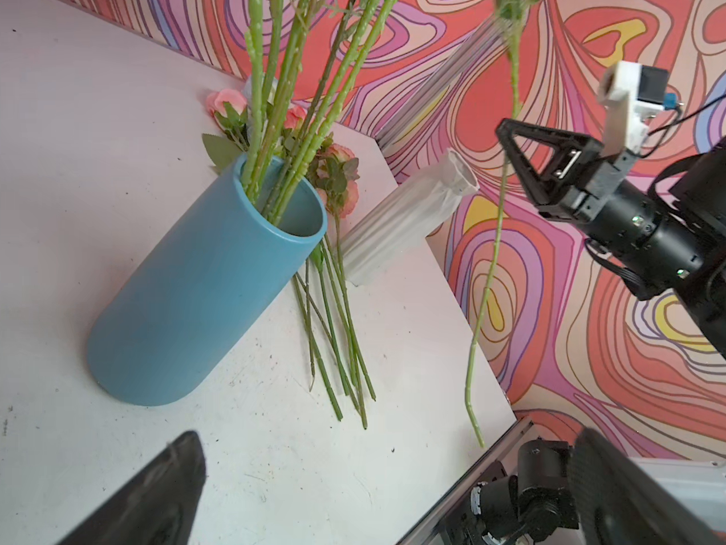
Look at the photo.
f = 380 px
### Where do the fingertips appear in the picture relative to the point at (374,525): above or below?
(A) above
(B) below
(A)

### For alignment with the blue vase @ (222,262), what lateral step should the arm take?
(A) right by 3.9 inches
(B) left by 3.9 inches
(B)

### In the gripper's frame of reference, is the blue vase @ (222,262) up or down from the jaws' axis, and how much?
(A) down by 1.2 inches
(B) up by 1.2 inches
(A)

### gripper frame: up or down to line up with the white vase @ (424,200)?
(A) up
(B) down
(B)

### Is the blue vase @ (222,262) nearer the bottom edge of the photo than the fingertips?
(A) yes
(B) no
(B)

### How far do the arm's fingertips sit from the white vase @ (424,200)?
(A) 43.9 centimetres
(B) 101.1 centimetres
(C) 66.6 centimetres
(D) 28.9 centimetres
(A)

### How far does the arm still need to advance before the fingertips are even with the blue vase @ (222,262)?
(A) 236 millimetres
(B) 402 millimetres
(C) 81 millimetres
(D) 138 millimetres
(D)

